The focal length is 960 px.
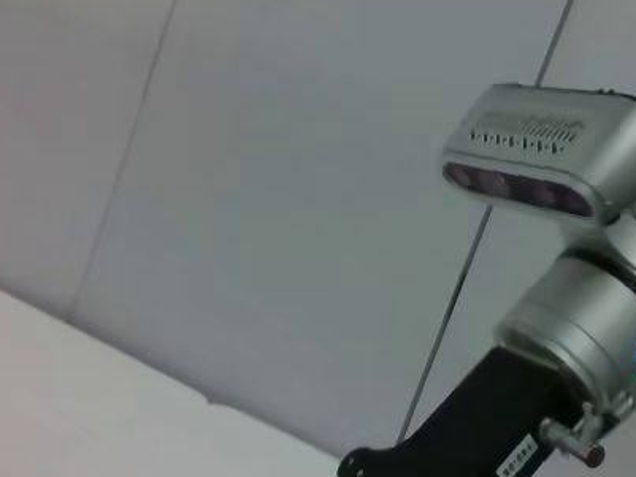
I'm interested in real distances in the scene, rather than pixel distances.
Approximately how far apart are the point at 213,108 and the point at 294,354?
26.1 cm

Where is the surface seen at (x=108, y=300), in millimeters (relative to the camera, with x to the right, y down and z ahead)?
(-221, 66, 1025)

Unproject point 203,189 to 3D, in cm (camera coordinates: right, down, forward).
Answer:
(-11.6, -5.0, 98.6)

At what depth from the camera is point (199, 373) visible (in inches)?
38.85

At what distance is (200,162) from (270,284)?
0.145 metres

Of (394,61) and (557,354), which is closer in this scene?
(557,354)

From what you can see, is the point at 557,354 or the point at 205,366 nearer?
the point at 557,354

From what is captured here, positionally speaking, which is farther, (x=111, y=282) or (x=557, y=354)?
(x=111, y=282)

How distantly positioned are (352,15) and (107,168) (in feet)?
1.007

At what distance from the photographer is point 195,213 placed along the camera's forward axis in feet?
3.244

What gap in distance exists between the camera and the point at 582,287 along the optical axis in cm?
41.5

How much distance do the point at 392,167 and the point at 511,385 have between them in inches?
20.68

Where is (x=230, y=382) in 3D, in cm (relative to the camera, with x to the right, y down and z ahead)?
(-8.8, 14.6, 97.4)

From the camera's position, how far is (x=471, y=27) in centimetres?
88.5

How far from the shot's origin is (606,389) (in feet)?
1.302

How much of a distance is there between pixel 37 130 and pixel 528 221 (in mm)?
535

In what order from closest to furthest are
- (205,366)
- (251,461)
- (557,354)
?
(557,354)
(251,461)
(205,366)

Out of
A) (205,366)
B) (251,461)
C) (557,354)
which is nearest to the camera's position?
(557,354)

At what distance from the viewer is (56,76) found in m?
1.044

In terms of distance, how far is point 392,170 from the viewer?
36.01 inches

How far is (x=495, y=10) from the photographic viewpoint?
877mm

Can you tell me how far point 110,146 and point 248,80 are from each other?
17.1cm

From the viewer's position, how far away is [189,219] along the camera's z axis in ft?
3.252
